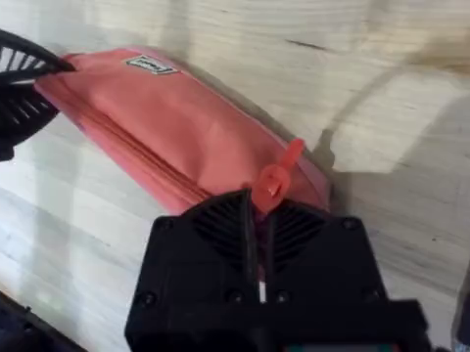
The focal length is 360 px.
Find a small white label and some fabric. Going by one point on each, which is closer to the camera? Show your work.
Small white label: at (141, 62), depth: about 26.3 cm
Fabric: at (189, 146), depth: about 22.1 cm
Comparison: 22.1 < 26.3
Answer: fabric
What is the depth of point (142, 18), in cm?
30.3
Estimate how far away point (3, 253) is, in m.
0.46
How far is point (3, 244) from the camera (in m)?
0.46
